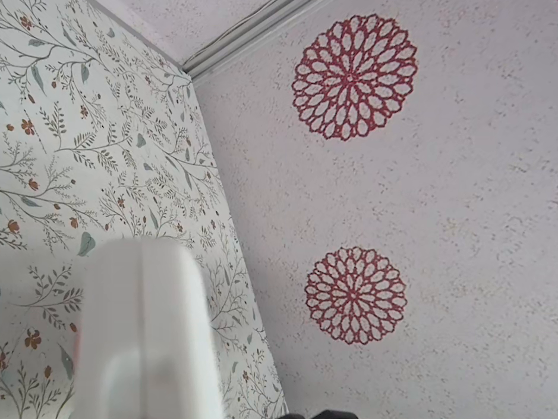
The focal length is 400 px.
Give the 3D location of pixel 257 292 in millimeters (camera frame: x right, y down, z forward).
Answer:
(-50, 166, 863)

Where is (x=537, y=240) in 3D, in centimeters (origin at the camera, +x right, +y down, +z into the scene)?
(37.1, 5.1, 75.1)

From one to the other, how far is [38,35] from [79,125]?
0.347ft

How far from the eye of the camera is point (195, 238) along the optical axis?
0.630m

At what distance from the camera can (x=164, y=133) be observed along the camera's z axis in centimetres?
65.1

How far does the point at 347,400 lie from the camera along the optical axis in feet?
2.639

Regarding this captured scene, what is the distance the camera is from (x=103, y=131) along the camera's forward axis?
0.483m

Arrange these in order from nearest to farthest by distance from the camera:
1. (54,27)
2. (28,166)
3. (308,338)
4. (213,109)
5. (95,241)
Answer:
(28,166)
(95,241)
(54,27)
(308,338)
(213,109)

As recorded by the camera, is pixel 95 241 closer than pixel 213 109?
Yes

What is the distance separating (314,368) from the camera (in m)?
0.824

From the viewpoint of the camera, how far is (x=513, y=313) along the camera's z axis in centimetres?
75.2

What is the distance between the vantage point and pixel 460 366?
0.765 metres

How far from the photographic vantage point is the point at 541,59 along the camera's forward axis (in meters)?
0.768

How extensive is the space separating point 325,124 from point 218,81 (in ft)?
0.842

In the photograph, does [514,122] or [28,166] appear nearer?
[28,166]

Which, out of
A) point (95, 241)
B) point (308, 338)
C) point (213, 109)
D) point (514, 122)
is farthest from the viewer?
point (213, 109)

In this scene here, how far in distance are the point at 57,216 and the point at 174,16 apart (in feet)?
1.737

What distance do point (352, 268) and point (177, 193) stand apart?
0.373 meters

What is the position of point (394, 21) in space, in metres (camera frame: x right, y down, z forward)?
(0.182, -0.301, 0.830)

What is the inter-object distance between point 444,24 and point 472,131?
0.174 m

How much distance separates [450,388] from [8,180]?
0.756 metres

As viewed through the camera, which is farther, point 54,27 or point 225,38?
point 225,38

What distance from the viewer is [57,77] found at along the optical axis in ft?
1.421
